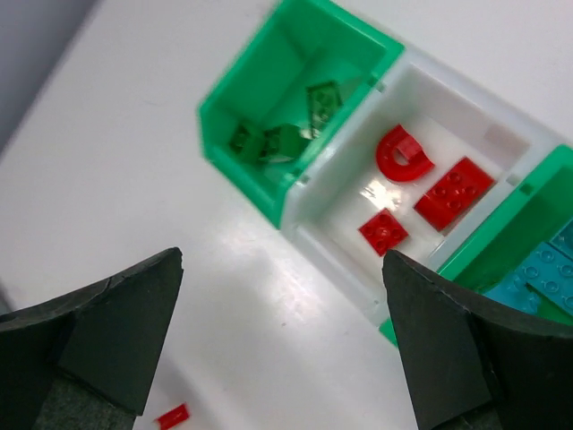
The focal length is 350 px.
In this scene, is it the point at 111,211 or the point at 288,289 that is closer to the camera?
the point at 288,289

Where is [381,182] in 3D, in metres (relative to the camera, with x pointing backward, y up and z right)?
(-0.330, 0.029, 0.083)

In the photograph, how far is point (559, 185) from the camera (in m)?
0.237

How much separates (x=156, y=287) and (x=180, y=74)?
0.375 m

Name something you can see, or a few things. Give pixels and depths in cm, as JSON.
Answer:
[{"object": "white bin", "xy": [331, 251], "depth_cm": 30.5}]

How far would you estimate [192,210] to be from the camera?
40.4 cm

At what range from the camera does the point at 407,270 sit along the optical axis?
118 millimetres

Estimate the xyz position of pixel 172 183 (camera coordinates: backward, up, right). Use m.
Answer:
(-0.417, 0.036, -0.144)

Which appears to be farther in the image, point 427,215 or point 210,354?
point 210,354

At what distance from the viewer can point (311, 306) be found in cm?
34.4

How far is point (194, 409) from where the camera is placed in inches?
14.80

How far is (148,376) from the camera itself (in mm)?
117

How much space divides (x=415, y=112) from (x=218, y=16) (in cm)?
26.6

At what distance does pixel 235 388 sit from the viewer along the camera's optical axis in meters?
0.362

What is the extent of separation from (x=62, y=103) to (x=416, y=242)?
1.692ft

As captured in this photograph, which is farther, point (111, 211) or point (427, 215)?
point (111, 211)

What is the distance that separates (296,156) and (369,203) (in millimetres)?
84

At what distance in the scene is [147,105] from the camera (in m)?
0.444
